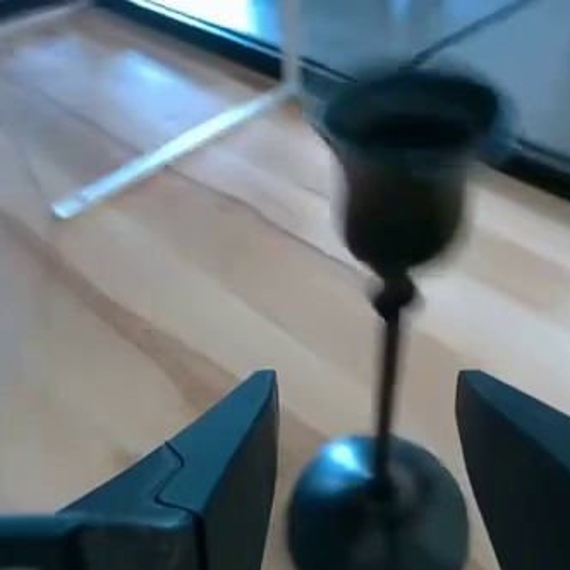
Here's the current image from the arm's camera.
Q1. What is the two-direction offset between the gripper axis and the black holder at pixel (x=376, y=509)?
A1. To line the gripper up with the black holder at pixel (x=376, y=509) in its own frame, it should move 7 millimetres right and 79 millimetres down.

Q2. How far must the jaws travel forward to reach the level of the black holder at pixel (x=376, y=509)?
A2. In the pointing direction, the distance still to close between the jaws and the black holder at pixel (x=376, y=509) is 61 millimetres.

